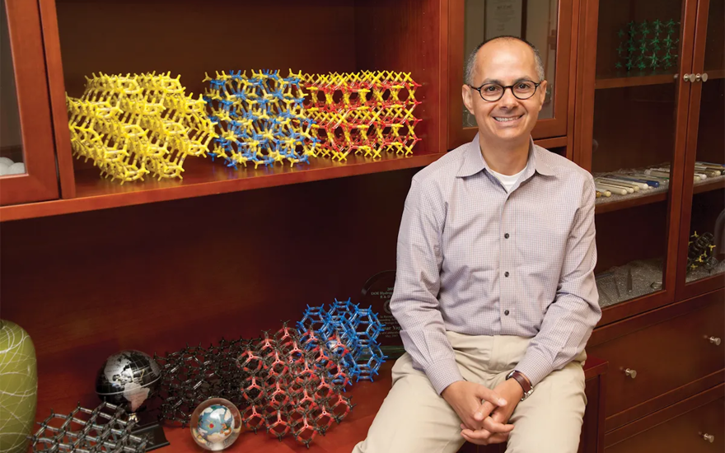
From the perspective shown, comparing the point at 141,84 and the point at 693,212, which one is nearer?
the point at 141,84

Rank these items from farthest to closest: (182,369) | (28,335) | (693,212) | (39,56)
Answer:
(693,212)
(182,369)
(28,335)
(39,56)

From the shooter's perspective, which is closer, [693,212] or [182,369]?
[182,369]

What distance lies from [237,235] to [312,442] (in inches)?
23.0

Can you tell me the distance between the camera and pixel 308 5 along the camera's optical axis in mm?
1808

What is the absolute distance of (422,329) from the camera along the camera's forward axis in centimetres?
155

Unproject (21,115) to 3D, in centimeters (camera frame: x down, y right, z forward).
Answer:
(-19, -58, 116)

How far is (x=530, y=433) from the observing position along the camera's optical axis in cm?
142

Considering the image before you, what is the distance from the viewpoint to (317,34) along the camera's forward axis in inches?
72.6

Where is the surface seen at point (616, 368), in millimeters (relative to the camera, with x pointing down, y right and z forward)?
(448, 802, 2156)

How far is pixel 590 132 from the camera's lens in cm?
196

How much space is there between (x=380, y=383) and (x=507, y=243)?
20.2 inches

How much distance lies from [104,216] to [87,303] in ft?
0.70

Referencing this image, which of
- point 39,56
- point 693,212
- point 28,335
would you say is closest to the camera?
point 39,56

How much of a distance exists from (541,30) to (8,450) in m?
1.58

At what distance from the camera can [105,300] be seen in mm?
1647

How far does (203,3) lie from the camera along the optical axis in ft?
5.43

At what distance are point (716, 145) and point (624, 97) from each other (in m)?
0.45

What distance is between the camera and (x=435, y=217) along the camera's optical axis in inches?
62.7

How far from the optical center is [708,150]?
2221 mm

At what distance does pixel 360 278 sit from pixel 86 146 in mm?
943

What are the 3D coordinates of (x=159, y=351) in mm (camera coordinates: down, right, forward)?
(319, -519, 1747)
